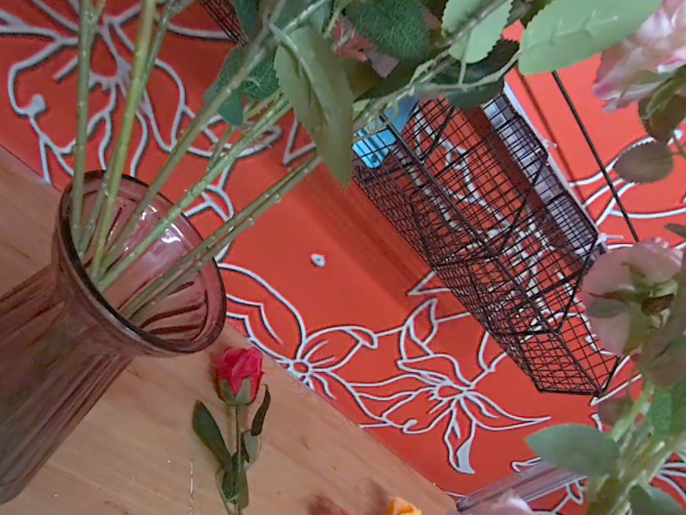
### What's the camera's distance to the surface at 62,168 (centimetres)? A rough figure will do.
Approx. 55 centimetres.

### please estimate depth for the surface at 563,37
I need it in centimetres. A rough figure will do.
Approx. 24 centimetres.

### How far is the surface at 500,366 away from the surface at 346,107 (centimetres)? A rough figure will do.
Approx. 66 centimetres.

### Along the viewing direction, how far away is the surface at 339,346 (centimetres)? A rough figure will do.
Approx. 74 centimetres.

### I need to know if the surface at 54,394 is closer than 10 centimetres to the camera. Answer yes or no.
No.

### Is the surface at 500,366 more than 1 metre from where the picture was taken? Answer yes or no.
No.

